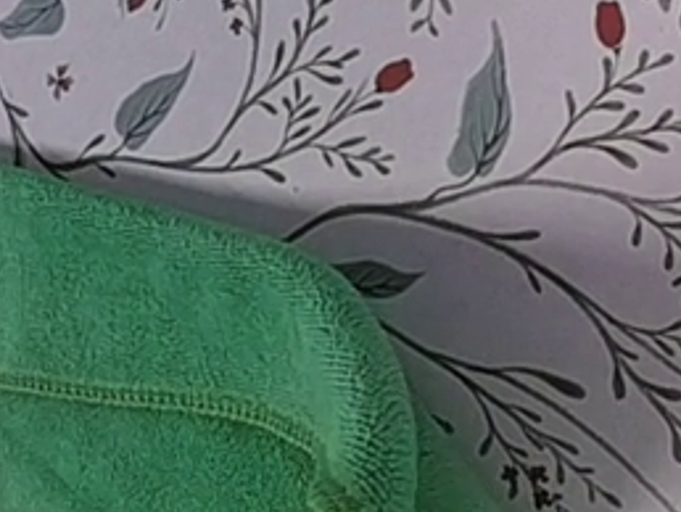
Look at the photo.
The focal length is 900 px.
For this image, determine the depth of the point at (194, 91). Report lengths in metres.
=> Estimated at 0.228 metres.
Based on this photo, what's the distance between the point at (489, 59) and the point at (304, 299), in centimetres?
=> About 6.4 centimetres, straight-line.
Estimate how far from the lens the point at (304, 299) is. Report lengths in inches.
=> The point at (304, 299) sits about 7.4 inches away.
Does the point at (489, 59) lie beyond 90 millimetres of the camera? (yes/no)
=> yes
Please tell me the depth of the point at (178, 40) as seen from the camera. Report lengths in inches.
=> I'd estimate 9.1 inches.
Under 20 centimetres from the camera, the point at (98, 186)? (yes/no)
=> no
